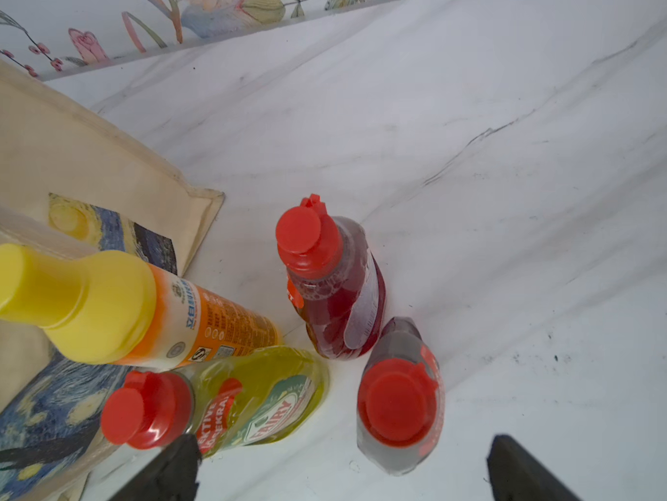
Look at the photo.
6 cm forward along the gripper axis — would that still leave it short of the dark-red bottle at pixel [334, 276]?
yes
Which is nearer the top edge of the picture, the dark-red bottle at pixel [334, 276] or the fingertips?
the dark-red bottle at pixel [334, 276]
